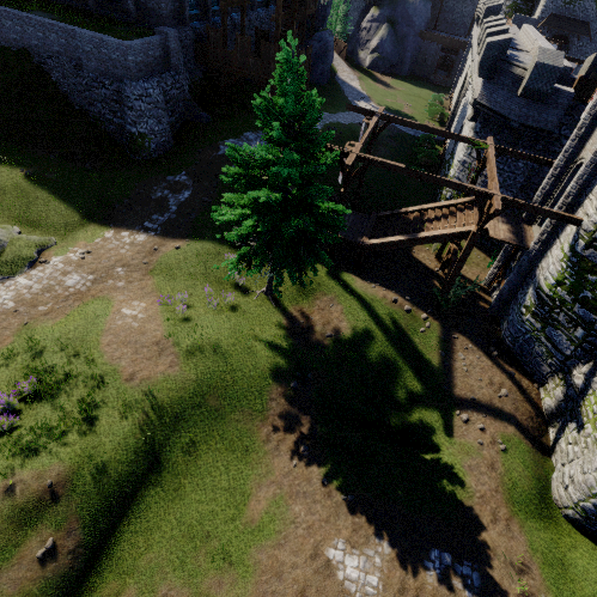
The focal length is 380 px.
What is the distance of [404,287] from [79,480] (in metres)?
16.0

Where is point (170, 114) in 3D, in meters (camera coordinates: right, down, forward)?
(-8.30, -12.25, 25.16)

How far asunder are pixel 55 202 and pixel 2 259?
4.69 m

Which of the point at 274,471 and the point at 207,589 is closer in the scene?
the point at 207,589

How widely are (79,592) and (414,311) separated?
1572 centimetres

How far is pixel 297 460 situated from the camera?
14.4 meters

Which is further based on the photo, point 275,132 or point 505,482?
point 505,482

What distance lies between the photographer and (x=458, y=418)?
51.2ft

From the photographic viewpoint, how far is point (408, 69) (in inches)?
2142

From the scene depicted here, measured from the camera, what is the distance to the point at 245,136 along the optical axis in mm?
25842

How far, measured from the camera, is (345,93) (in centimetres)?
4510

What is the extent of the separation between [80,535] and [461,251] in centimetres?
1805

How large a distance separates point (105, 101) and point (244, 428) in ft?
70.9

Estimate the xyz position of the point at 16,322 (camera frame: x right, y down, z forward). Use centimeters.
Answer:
(-1190, 89, 1754)

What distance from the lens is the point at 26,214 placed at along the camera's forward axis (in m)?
21.9

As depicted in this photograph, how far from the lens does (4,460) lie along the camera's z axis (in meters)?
12.7

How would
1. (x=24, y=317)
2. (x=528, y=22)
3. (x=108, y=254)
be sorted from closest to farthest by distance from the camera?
(x=24, y=317) → (x=108, y=254) → (x=528, y=22)

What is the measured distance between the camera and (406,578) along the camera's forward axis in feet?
39.7

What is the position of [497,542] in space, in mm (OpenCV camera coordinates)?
(6599, 7961, 12699)

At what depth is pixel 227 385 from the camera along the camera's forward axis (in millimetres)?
15586

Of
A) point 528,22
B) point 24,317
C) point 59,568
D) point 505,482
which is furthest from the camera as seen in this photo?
point 528,22

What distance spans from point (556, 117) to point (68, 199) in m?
27.6

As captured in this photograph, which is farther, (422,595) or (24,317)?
(24,317)
